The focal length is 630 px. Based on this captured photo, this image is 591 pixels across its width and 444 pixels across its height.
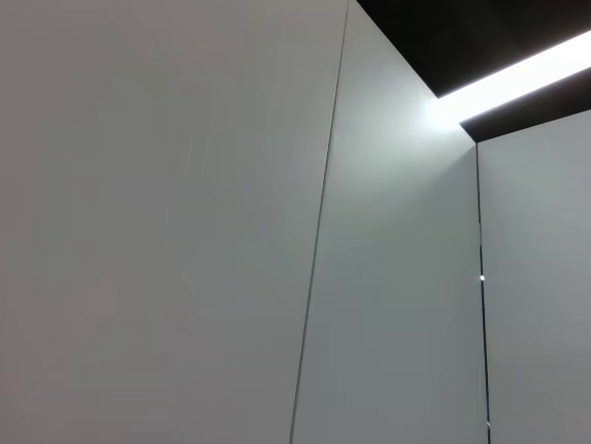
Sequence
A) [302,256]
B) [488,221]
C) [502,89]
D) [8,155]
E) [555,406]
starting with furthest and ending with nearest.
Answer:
[502,89]
[488,221]
[555,406]
[302,256]
[8,155]

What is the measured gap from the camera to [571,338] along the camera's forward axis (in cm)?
100.3

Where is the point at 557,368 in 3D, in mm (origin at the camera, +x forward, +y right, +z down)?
(997, 411, 230)

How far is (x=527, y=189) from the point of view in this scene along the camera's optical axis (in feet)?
3.875

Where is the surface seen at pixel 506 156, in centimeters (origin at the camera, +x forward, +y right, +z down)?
(124.7, 41.5, -12.9)

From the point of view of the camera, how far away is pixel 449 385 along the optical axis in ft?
3.057

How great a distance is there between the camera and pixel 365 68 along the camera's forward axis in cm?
94.2

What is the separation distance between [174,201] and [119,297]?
0.362ft

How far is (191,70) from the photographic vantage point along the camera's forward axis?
63.5cm

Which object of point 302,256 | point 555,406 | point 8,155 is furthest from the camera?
point 555,406

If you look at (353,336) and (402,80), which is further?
(402,80)

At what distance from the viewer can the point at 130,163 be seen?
0.547 m

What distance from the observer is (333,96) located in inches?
33.46

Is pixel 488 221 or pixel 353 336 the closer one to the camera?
pixel 353 336

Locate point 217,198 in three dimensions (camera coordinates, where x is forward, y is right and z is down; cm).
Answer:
(62.3, -7.8, -2.3)

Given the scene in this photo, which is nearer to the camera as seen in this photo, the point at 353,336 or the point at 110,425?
the point at 110,425

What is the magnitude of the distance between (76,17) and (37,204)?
0.174 m

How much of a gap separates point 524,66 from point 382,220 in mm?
1869

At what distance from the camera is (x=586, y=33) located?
7.302ft

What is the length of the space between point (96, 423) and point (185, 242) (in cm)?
17.6

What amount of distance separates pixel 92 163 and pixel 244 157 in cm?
19.3

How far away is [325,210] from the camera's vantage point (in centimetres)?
77.3

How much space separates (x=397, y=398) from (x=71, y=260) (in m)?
0.486
